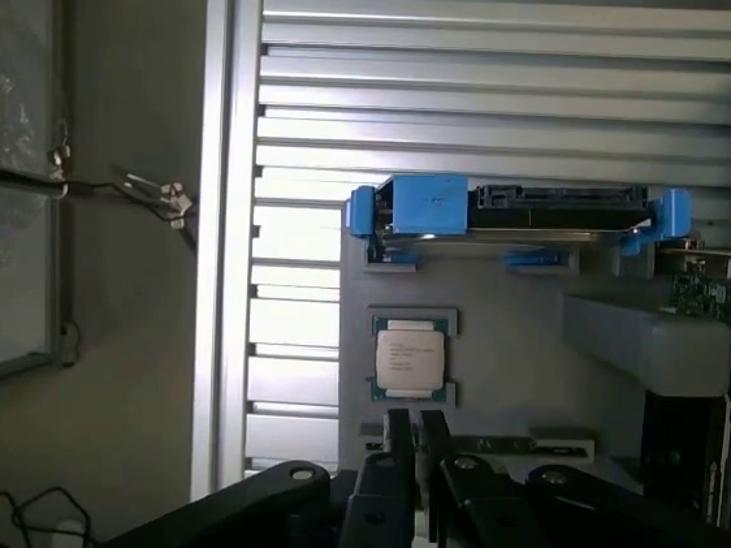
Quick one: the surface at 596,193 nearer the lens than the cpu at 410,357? Yes
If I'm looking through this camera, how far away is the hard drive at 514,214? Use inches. 7.2in
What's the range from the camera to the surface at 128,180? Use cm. 116.8cm
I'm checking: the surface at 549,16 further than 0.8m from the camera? No
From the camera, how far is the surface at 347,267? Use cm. 33.5cm
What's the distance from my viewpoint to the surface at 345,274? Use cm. 33.5cm
